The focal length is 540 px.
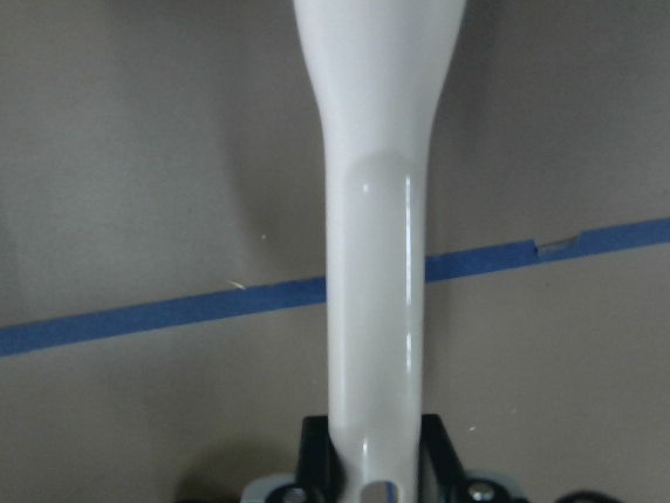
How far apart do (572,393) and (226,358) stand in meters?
0.138

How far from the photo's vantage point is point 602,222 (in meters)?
0.190

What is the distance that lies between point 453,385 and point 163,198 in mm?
126

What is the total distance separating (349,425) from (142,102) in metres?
0.104

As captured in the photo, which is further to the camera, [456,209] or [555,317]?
[555,317]

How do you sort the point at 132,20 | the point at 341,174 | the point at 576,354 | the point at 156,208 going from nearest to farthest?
the point at 341,174, the point at 132,20, the point at 156,208, the point at 576,354

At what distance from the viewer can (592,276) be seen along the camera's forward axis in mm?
198

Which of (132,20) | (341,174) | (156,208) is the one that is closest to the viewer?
(341,174)

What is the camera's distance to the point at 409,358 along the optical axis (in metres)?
0.129

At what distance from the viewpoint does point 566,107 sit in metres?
0.172

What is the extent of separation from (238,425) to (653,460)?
0.184m

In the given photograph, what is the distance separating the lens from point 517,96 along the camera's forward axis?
0.168 meters

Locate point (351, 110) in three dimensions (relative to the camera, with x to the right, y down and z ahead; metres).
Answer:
(0.004, -0.030, 0.117)

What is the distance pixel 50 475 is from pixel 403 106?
18.3 centimetres

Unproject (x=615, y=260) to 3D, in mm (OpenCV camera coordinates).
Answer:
(101, 3, 197)

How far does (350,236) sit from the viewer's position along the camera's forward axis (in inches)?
4.83

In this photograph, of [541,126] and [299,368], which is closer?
[541,126]

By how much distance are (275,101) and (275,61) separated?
11 millimetres

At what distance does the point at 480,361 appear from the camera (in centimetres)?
20.6

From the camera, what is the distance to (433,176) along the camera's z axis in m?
0.174

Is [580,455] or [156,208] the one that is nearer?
[156,208]

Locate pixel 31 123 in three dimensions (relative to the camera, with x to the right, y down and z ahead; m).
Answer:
(-0.085, -0.036, 0.151)

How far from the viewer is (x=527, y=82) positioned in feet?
0.548
